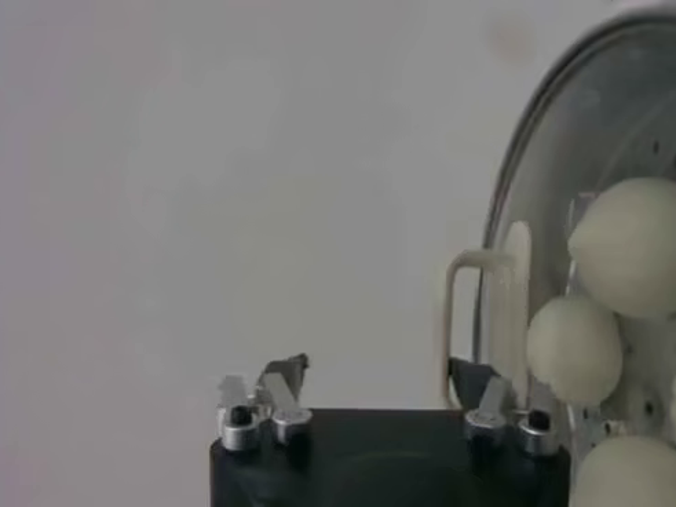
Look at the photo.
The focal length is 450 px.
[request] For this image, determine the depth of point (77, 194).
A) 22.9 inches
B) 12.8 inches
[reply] A
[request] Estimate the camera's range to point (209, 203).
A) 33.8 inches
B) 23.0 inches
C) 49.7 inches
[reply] B
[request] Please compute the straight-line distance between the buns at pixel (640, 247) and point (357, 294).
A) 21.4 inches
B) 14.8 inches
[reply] B
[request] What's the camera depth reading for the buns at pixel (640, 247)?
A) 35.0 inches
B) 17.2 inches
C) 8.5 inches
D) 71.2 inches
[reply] C
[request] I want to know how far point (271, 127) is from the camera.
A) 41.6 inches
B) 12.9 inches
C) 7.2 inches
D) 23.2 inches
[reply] D
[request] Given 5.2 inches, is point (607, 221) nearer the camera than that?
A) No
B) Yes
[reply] A
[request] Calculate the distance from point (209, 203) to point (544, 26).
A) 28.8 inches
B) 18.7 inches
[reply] B
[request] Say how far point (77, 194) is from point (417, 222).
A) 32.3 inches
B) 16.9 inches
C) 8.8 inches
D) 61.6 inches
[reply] B
